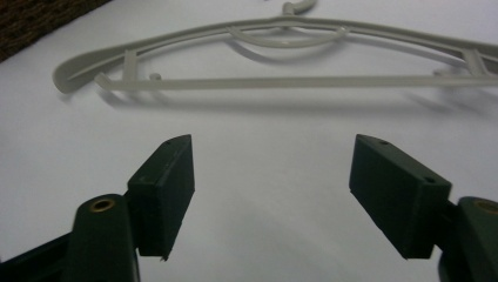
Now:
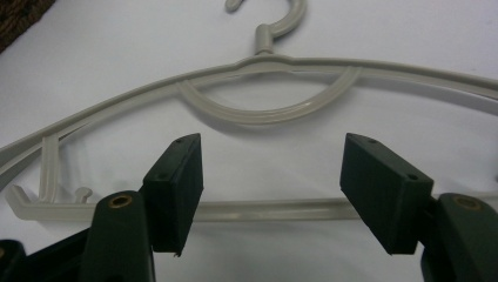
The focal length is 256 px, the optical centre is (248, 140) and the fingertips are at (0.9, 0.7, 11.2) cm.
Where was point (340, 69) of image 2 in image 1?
[337, 26]
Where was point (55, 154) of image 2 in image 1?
[134, 59]
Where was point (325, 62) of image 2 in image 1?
[329, 21]
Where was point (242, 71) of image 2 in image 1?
[273, 24]
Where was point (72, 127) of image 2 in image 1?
[147, 46]
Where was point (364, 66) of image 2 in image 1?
[353, 25]
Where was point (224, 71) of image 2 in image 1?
[261, 22]
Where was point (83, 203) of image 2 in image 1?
[157, 80]
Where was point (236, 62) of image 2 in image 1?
[269, 18]
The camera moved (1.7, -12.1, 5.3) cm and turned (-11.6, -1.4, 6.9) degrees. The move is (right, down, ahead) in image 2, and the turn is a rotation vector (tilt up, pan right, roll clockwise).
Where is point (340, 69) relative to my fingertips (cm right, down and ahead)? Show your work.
In image 1: (337, 26)
Lens distortion: small
With the camera's turn undone = (337, 26) rotated by (11.6, 1.4, -6.9) degrees = (336, -57)
Shift in y = -57 - 69 = -126 px
Pixels from centre = -57 - 140 = -197 px
Depth = (focal length * move down - pixels from centre * move ahead) / shift = (256 * (-12.1) - (-197) * 5.3) / (-126) = (-3097.6 - (-1044.1)) / (-126) = -2053.5 / (-126) = 16.3 cm
Right of the camera = (x - centre x) * depth / focal length = (340 - 248) * 16.3 / 256 = 5.9 cm
Down from the camera = (y - centre y) * depth / focal length = (69 - 140) * 16.3 / 256 = -4.5 cm
From the fingertips = (right, down, depth) - fingertips = (5.9, -4.5, 16.3) - (0.9, 0.7, 11.2) = (5.0, -5.2, 5.1) cm
Between the fingers? no
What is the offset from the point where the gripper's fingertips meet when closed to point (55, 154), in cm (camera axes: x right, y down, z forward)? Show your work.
In image 1: (134, 59)
Lens distortion: small
With the camera's turn undone = (134, 59) rotated by (11.6, 1.4, -6.9) degrees = (119, 14)
Shift in y = 14 - 154 = -140 px
Pixels from centre = 14 - 140 = -126 px
Depth = (focal length * move down - pixels from centre * move ahead) / shift = (256 * (-12.1) - (-126) * 5.3) / (-140) = (-3097.6 - (-667.8)) / (-140) = -2429.8 / (-140) = 17.4 cm
Right of the camera = (x - centre x) * depth / focal length = (55 - 248) * 17.4 / 256 = -13.1 cm
Down from the camera = (y - centre y) * depth / focal length = (154 - 140) * 17.4 / 256 = 1.0 cm
From the fingertips = (right, down, depth) - fingertips = (-13.1, 1.0, 17.4) - (0.9, 0.7, 11.2) = (-14.0, 0.3, 6.2) cm
Between the fingers? no
